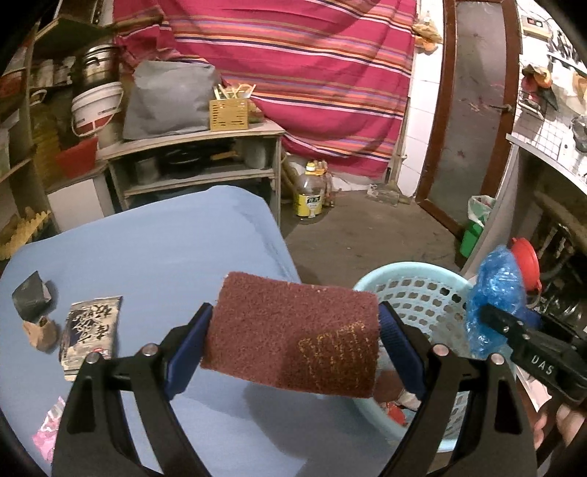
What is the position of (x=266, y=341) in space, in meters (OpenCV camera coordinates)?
(-0.013, 0.045, 0.095)

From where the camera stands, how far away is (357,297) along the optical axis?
0.108m

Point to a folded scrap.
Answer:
(31, 298)

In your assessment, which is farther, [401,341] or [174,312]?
[174,312]

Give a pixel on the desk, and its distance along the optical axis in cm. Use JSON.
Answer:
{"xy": [153, 252], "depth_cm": 30.0}

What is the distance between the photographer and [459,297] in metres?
0.265

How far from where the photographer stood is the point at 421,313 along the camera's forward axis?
0.312 m

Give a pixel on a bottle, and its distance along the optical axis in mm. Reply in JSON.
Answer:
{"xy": [309, 195], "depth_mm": 1195}

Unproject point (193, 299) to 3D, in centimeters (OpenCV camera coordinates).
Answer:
(-11.9, 6.9, 24.4)

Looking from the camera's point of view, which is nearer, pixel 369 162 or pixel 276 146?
pixel 276 146

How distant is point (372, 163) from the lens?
149.7cm

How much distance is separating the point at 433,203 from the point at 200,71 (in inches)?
65.94

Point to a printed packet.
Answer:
(92, 335)

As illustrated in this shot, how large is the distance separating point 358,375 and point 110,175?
1081 millimetres

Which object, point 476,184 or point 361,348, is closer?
point 361,348

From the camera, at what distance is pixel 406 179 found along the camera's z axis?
5.345 ft

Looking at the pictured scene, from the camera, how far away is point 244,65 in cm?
88.8

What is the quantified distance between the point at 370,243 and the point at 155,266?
108.8cm

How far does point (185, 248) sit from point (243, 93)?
748 millimetres

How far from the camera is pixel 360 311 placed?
103 mm

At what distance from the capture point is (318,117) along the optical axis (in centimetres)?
118.4
